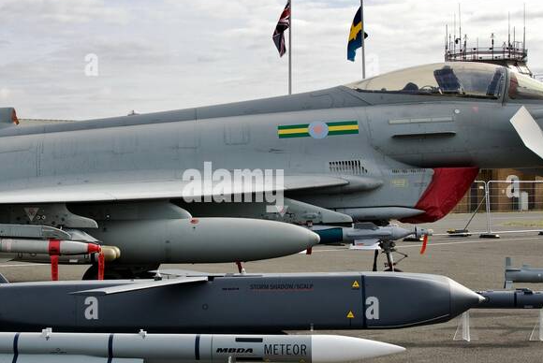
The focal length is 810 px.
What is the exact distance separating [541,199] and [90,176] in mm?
48675

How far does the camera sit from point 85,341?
27.0 feet

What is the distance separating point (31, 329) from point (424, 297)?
16.1ft

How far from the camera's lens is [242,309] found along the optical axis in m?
9.55

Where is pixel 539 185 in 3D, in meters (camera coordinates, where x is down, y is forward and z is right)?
(0.34, 54.63, 17.81)

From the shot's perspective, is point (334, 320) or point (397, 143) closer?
point (334, 320)

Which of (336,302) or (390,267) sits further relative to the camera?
(390,267)

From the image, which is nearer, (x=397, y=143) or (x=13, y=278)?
(x=397, y=143)

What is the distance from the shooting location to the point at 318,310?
948 cm

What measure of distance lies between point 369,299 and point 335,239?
3.05 metres

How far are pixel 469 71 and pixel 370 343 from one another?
6.24 metres

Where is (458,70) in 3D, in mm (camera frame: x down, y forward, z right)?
(-1764, 13207, 2983)

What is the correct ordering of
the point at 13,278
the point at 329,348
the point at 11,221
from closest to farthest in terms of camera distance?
the point at 329,348
the point at 11,221
the point at 13,278

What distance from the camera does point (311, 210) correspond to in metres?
12.6

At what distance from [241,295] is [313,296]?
0.86 meters

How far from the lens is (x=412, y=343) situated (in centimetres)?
1121

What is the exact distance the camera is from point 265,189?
12580 millimetres

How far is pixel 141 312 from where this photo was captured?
971 cm

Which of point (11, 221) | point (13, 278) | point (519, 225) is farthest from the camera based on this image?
point (519, 225)

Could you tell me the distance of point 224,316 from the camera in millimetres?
9550

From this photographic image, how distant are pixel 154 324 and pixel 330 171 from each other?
4323 mm

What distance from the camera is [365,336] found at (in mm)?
11540

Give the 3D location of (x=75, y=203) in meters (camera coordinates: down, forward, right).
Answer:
(0.34, 12.22, -3.01)
